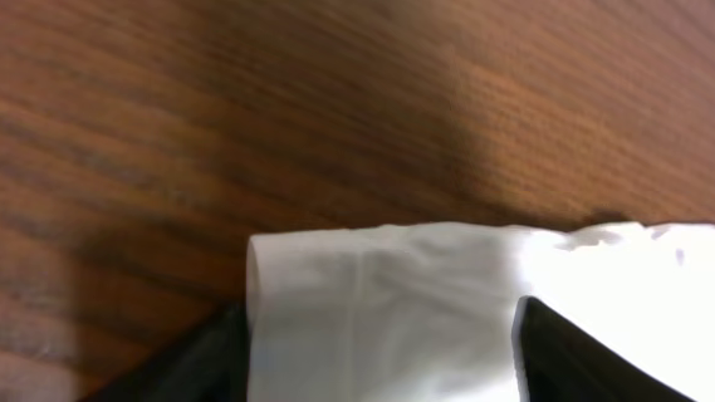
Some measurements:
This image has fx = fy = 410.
(1) What's the remaining forward stroke to the white cloth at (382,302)?
Solution: 0.011 m.
(2) How far to the side of the end effector does the white cloth lie?
Solution: Right: 0.004 m.
